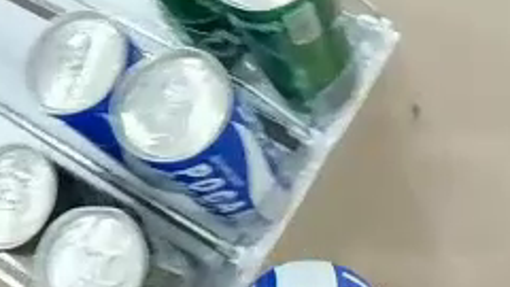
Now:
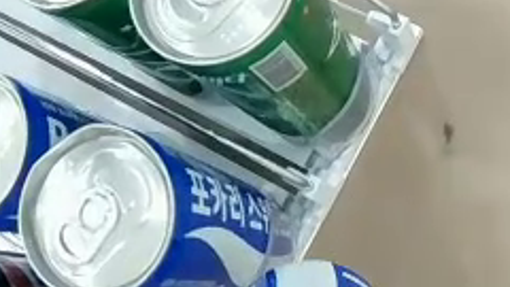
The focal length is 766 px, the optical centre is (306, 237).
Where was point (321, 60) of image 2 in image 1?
[329, 27]
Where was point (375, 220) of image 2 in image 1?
[356, 175]
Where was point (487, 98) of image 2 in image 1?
[446, 87]
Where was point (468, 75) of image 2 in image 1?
[432, 70]
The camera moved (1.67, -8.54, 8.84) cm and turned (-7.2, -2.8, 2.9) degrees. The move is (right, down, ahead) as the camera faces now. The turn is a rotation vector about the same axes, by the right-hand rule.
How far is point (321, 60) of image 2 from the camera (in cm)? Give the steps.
In image 1: (329, 27)
Lens distortion: too large to triangulate
Estimated depth ~ 25.2 cm
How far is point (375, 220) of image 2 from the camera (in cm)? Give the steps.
In image 1: (356, 175)
Lens distortion: small
Corrected for the turn = (356, 175) rotated by (7.2, 2.8, -2.9) degrees = (389, 73)
Disparity in y = 73 - 220 = -147 px
Pixels from centre = 73 - 237 = -164 px
Depth = (focal length * move down - pixels from centre * move ahead) / disparity = (766 * (-8.54) - (-164) * 8.84) / (-147) = (-6541.64 - (-1449.76)) / (-147) = -5091.88 / (-147) = 34.6 cm
